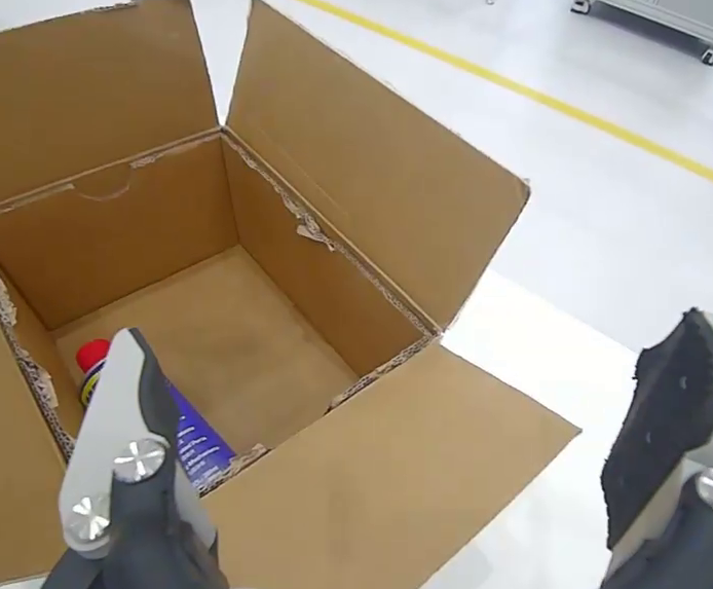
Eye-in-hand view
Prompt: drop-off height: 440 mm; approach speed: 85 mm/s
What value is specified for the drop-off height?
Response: The drop-off height is specified as 440 mm.

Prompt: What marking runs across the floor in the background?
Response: A straight yellow line runs across the floor.

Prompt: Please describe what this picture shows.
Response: The picture shows an open cardboard box containing a blue can with a red cap, viewed between two gripper fingers, with a pale floor marked by a yellow line in the background.

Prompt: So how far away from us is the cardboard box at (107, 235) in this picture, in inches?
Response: 19.0 inches.

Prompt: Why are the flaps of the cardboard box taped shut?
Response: The flaps of the box are not taped shut; they are open.

